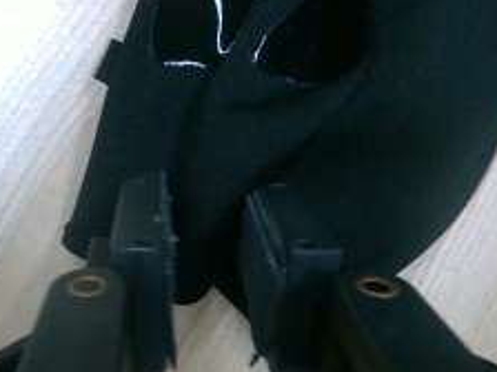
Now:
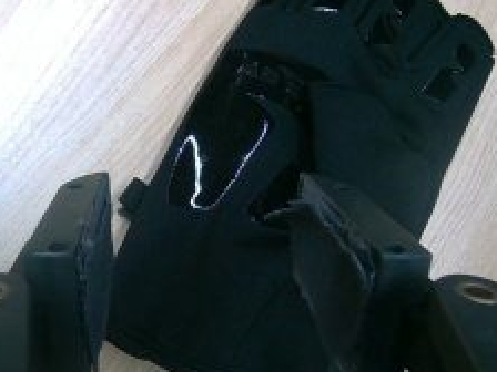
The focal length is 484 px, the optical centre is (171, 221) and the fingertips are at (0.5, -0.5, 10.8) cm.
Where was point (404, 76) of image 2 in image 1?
out of view
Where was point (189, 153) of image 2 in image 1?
out of view
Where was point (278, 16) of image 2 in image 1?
out of view
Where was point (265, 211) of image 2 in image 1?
[280, 59]
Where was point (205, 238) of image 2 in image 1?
[196, 106]
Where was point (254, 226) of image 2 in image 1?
[260, 83]
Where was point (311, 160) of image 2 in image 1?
out of view
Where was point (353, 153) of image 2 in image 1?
out of view
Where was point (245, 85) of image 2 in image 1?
out of view
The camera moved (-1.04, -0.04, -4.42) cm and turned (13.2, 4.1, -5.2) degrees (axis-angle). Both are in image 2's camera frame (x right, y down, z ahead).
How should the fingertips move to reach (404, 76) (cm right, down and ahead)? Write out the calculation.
In image 1: out of view, so can't triangulate
Depth by eye ≈ 18.4 cm
Right of the camera ≈ 9.0 cm
Down from the camera ≈ -5.6 cm
From the fingertips = (right, down, depth) − fingertips = (9.0, -5.6, 18.4) − (0.5, -0.5, 10.8) = (8.5, -5.1, 7.6) cm
If I closed now, would that point be between the fingertips? no
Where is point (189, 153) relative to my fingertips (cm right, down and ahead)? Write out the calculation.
In image 1: out of view, so can't triangulate
Depth by eye ≈ 16.5 cm
Right of the camera = (x − centre x) × depth / focal length = (189 − 171) × 16.5 / 484 = 0.6 cm
Down from the camera = (y − centre y) × depth / focal length = (153 − 221) × 16.5 / 484 = -2.3 cm
From the fingertips = (right, down, depth) − fingertips = (0.6, -2.3, 16.5) − (0.5, -0.5, 10.8) = (0.1, -1.8, 5.7) cm
If I closed now, would that point be between the fingertips? no
